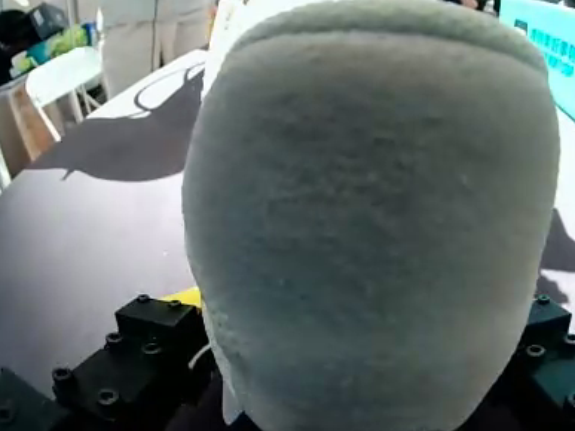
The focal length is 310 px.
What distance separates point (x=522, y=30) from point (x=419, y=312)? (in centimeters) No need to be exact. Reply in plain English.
Straight-line distance, point (x=522, y=30) to point (x=419, y=312): 56 cm.
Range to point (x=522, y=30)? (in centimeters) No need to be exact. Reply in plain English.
Relative to the camera, point (x=522, y=30) sits at a depth of 34 cm.
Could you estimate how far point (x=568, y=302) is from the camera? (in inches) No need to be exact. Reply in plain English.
Point (x=568, y=302) sits 4 in from the camera.
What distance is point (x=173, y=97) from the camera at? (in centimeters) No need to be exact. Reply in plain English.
In this image, the depth of point (x=173, y=97) is roughly 37 cm.
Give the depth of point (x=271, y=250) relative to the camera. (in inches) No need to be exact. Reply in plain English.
The z-distance from the camera to point (x=271, y=250) is 2 in.
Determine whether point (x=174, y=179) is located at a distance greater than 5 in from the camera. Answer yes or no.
yes
